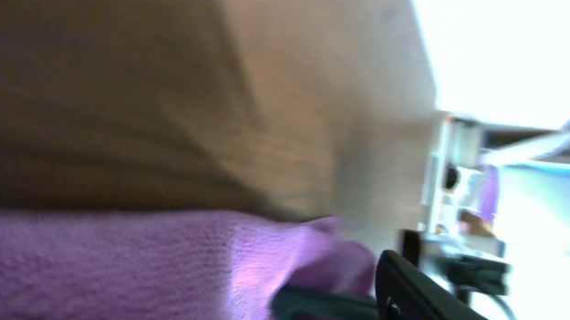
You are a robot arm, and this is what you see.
The camera is separated from pixel <376, 89> by 13.4 inches.
A straight line from pixel <148, 108> to pixel <282, 307> would be 5.7 inches long.
Pixel <28, 97> is at a depth of 3.3 inches.
Pixel <148, 108> sits 4.4 inches from the camera.
In terms of distance to the camera, between pixel <282, 307> and pixel <384, 219> the larger belongs to pixel <384, 219>.
